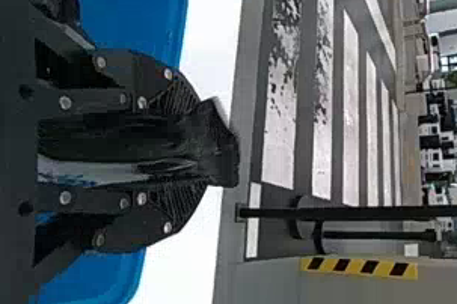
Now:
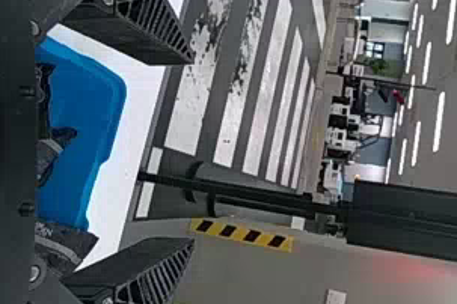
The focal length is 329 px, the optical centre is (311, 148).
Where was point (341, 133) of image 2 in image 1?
[436, 153]
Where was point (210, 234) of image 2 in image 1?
[323, 270]
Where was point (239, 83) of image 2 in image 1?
[322, 112]
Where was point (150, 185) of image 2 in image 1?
[254, 222]
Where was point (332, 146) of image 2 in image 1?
[430, 169]
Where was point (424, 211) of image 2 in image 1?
out of view
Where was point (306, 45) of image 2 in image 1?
[380, 69]
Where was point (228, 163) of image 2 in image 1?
[327, 195]
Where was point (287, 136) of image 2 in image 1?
[380, 163]
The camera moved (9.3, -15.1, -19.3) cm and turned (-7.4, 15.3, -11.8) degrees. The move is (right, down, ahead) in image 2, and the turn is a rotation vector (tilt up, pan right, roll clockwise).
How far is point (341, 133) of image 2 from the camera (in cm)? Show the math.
Match in image 1: (436, 153)
Lens distortion: small
Without the rotation = (436, 153) rotated by (7.4, -15.3, 11.8) degrees = (344, 127)
Shift in y = 127 - 133 = -6 px, too small to triangulate
Estimated depth: about 993.3 cm
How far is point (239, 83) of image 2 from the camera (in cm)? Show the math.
Match in image 1: (322, 112)
Lens distortion: small
Without the rotation = (322, 112) rotated by (7.4, -15.3, 11.8) degrees = (245, 61)
Shift in y = 61 - 83 = -22 px
Pixels from centre = 61 - 148 = -87 px
Depth = (focal length * move down - pixels from centre * move ahead) / shift = (329 * (-15.1) - (-87) * (-19.3)) / (-22) = (-4967.9 - 1679.1) / (-22) = -6647 / (-22) = 302.1 cm
